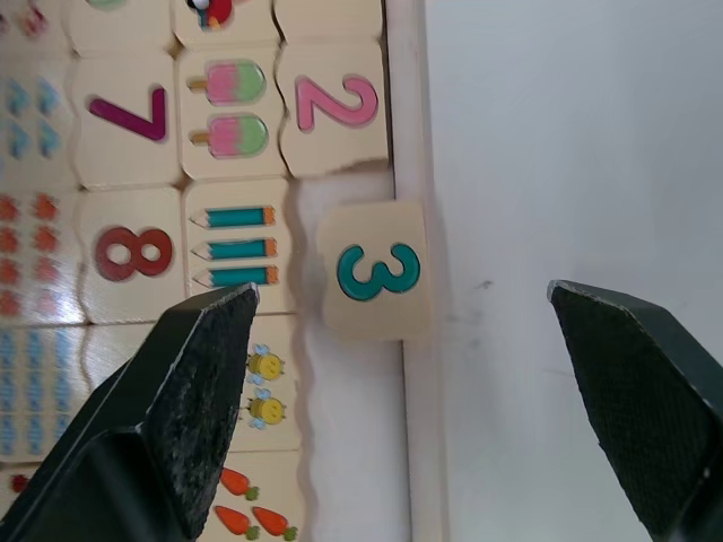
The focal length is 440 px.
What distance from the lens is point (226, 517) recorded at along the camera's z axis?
0.379ft

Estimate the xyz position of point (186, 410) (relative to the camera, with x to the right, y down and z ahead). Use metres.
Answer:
(-0.026, 0.021, 0.066)

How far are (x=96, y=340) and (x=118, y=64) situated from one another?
2.87 inches

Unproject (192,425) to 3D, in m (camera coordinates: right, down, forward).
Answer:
(-0.026, 0.024, 0.068)

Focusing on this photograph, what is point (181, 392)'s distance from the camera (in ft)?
0.213

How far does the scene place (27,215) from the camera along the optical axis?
0.115 meters

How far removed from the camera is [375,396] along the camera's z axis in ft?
0.386

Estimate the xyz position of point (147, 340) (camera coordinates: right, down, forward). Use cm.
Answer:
(-3.3, 1.1, 6.8)

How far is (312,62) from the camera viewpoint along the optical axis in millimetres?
116

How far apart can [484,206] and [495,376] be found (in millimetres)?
46

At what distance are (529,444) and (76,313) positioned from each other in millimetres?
126

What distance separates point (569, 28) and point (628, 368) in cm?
9.5

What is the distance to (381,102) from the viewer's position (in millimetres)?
116

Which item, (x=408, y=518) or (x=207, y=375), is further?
(x=408, y=518)

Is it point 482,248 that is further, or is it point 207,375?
point 482,248

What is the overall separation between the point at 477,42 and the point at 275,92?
56 millimetres

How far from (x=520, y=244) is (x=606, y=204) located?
0.086 ft

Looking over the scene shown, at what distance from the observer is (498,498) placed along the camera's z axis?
0.120 metres

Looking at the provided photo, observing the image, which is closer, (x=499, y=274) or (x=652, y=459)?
(x=652, y=459)

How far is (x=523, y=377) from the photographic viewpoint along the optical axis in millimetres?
120

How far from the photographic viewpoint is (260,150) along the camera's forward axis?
0.379 feet
